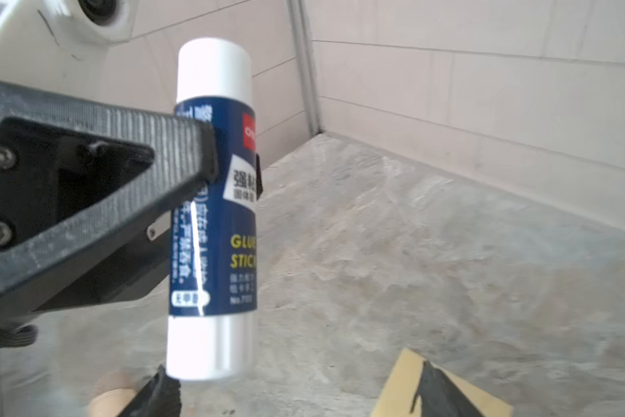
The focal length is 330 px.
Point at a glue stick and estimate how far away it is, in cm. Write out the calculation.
Location: (213, 208)
Endpoints: (176, 208), (255, 211)
Size in pixels = sqrt((255 - 176)^2 + (211 - 208)^2) = 79 px
True size: about 2.2 cm
Depth = focal length * true size / size in pixels = 330 * 2.2 / 79 = 9.2 cm
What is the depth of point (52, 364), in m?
0.458
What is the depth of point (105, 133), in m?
0.094
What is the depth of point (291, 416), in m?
0.352
